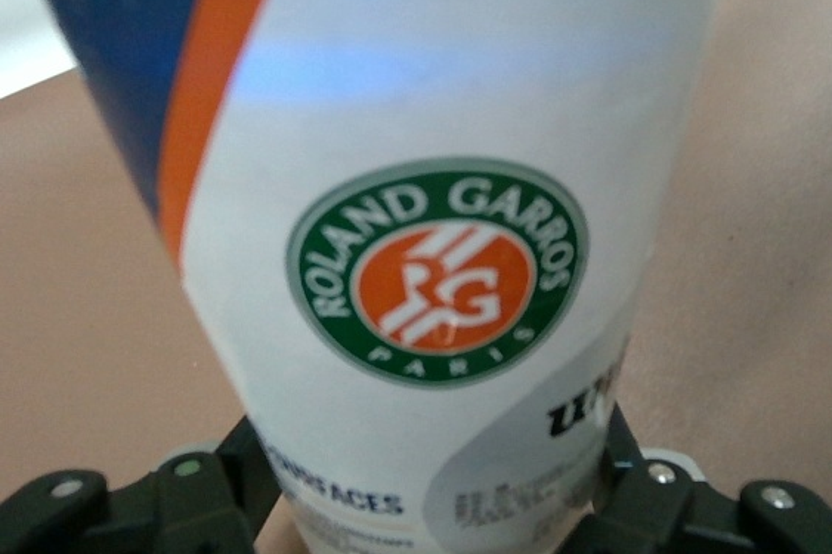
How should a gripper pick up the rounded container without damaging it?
Close the jaws evenly on both sides with gentle pressure so the container isn't crushed or tipped.
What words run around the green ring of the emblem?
Roland Garros Paris
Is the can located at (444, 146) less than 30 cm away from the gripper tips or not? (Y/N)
Y
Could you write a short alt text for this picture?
A close-up of a white container with a printed logo, with black gripper parts at the bottom corners.
